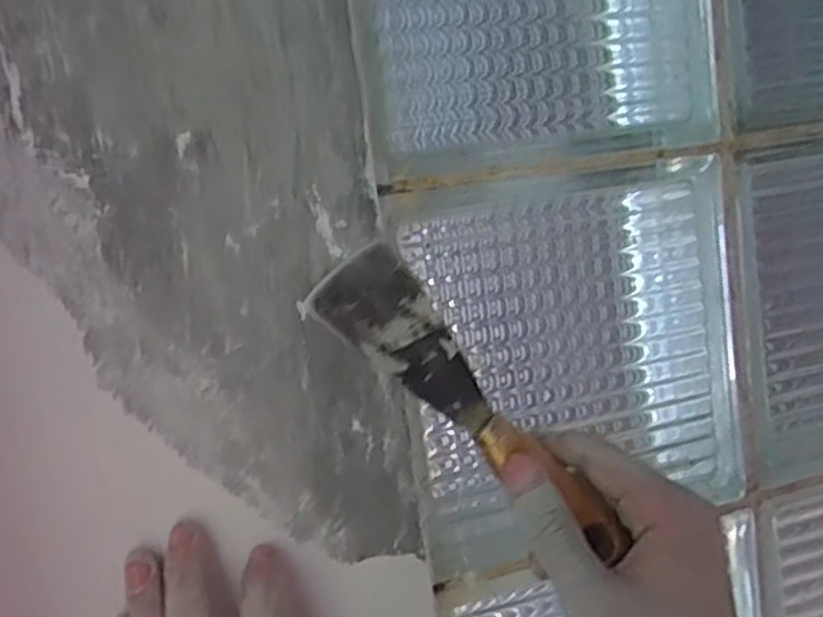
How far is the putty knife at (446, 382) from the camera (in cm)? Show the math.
Edges: (320, 281), (633, 542)
Actual span parallel to the image plane ≈ 16.9 cm
Apparent span = √((633 − 320)² + (542 − 281)²) = 408 px
Focal length ≈ 770 px
Distance = focal length × actual span / apparent span = 770 × 16.9 / 408 = 31.9 cm
